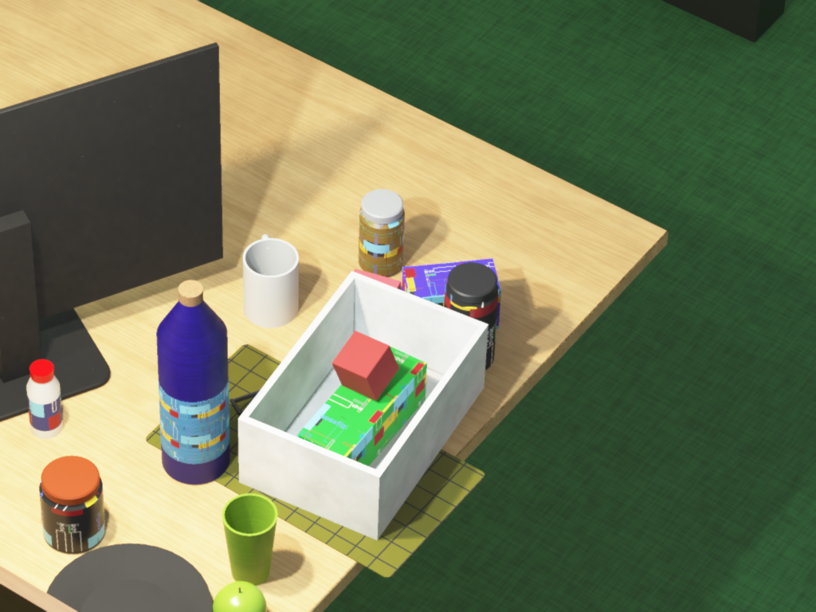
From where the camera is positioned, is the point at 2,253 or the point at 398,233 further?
the point at 398,233

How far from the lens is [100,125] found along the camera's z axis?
391.9 centimetres

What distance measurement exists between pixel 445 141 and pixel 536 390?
2.629 ft

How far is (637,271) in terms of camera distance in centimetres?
432.5

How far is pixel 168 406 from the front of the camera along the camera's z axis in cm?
391.8

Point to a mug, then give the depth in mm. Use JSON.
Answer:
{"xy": [270, 282], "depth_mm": 4146}

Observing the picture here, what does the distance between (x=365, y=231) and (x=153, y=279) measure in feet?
0.970

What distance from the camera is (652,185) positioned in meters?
5.520

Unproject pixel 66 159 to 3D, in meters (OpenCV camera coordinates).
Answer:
(-0.428, -0.183, 3.930)

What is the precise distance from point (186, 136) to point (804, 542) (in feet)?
4.726

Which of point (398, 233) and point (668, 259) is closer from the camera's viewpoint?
point (398, 233)

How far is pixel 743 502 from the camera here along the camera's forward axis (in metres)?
5.008

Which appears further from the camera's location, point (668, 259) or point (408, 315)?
point (668, 259)

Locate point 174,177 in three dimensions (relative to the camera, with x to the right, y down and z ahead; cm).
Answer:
(-30.0, -16.6, 404.3)

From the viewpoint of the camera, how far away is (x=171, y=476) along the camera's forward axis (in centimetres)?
401.1

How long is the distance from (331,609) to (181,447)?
36.80 inches

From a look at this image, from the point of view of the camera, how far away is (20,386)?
4.106 m

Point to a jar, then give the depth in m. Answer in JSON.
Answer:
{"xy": [381, 233], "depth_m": 4.213}

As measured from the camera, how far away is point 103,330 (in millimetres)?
4195
